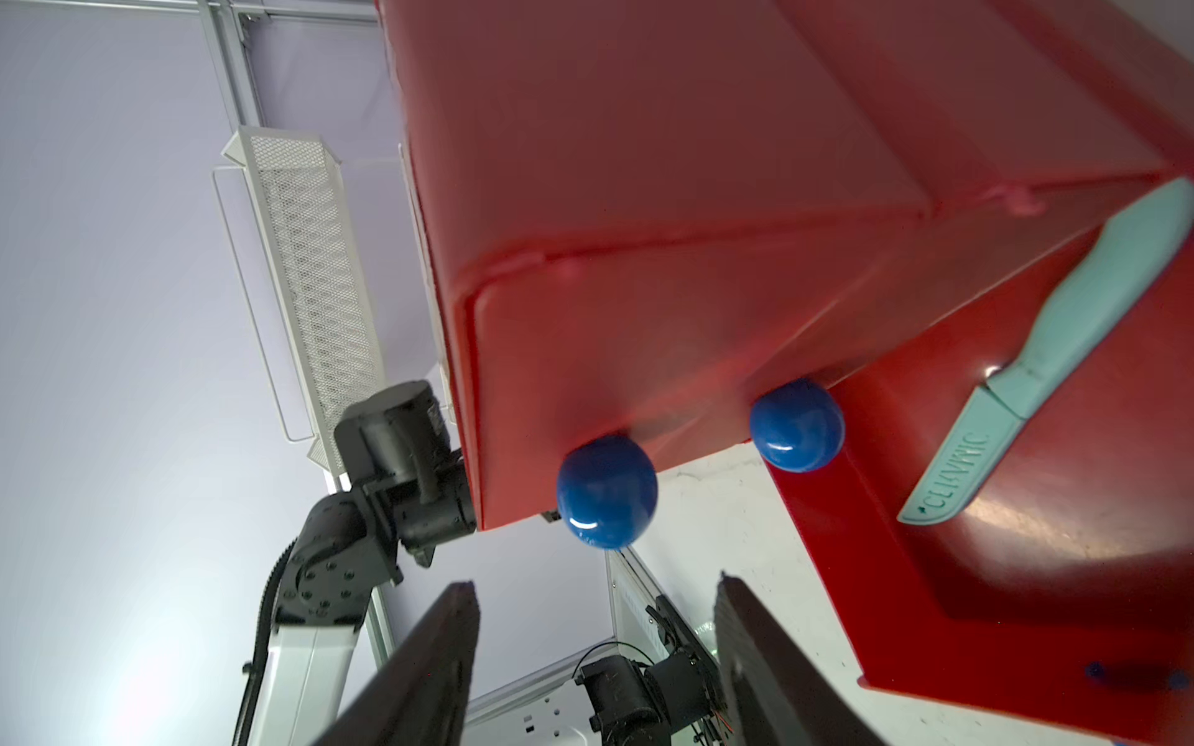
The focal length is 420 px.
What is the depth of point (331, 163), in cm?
43.8
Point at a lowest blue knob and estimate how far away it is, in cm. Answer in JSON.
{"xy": [607, 485], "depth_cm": 11.7}
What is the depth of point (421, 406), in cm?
31.0
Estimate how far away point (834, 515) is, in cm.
23.7
